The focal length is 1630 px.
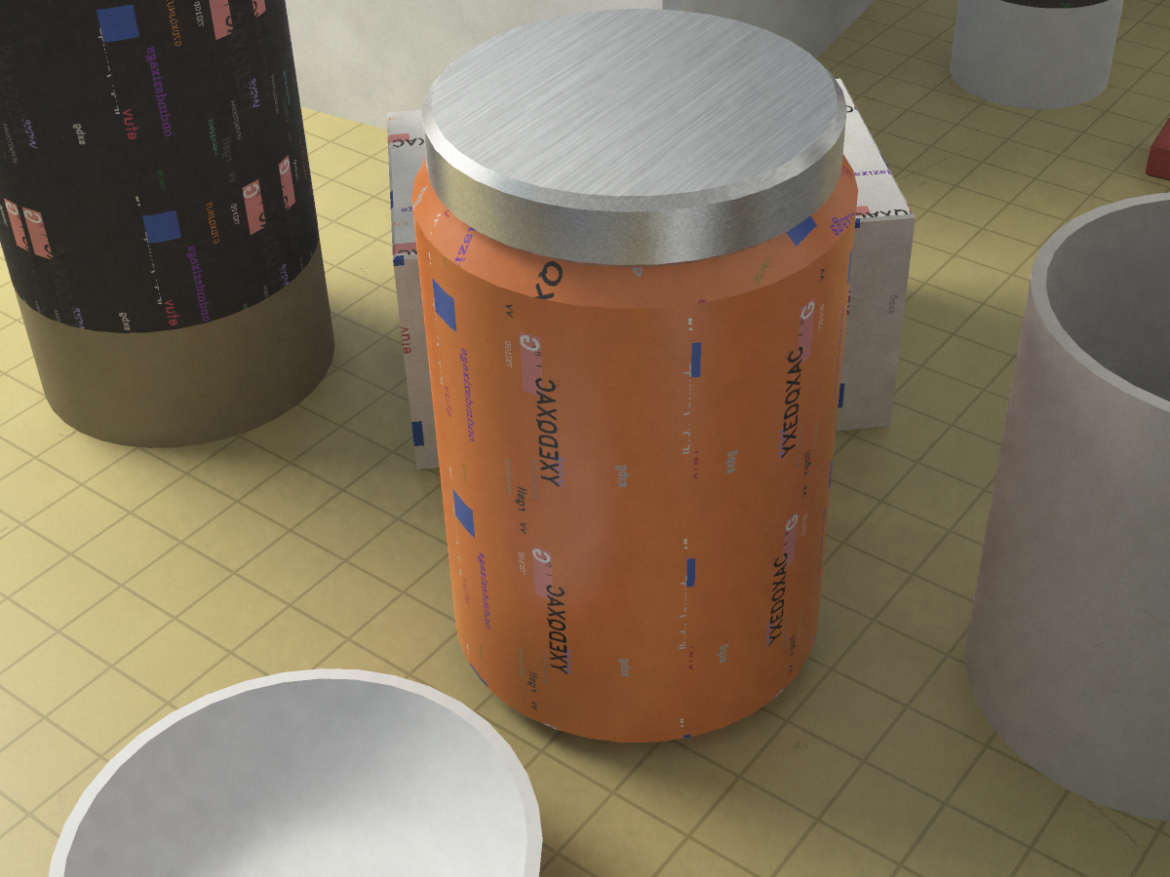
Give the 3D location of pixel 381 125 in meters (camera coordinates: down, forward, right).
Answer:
(-0.117, 0.610, -0.076)

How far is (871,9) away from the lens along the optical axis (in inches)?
26.91

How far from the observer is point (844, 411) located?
0.458 m

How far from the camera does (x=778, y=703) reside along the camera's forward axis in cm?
38.4

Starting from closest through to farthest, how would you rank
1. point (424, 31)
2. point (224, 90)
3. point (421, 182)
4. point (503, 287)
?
point (503, 287)
point (421, 182)
point (224, 90)
point (424, 31)

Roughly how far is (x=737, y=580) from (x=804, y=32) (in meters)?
0.345

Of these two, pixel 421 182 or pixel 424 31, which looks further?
pixel 424 31

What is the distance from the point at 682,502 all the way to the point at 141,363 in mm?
189

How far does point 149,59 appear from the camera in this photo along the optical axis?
394 millimetres

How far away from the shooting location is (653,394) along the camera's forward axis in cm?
30.6

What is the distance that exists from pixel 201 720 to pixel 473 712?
5.9 cm

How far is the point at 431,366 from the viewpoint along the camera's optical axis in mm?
342

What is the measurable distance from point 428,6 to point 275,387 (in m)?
0.172

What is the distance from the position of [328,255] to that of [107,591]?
6.43 inches

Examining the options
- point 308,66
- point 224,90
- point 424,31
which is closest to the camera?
point 224,90

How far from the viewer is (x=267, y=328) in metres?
0.456

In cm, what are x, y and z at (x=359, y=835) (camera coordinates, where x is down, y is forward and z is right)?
(8.6, 35.2, -4.9)

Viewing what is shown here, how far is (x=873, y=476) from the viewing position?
447 mm

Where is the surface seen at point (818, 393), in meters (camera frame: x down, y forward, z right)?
(-0.009, 0.329, 0.047)

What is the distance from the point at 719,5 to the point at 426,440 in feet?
0.655

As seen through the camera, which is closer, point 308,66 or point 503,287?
point 503,287

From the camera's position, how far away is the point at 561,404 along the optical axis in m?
0.311

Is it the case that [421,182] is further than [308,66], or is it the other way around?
[308,66]
